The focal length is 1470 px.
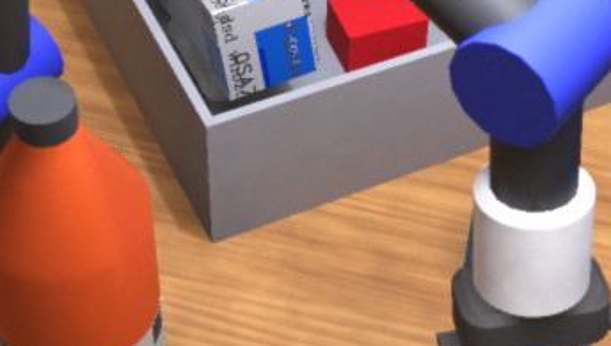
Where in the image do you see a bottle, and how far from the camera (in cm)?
(75, 302), 72.8 cm

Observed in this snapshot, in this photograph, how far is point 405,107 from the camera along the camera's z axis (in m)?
1.004

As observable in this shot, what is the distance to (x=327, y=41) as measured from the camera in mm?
1146

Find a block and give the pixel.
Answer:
(373, 27)

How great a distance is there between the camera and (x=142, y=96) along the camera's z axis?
3.520ft

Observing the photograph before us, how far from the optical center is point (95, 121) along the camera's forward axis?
1.091 m

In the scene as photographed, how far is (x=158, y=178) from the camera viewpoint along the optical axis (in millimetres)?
1057

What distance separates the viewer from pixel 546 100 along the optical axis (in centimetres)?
59.4
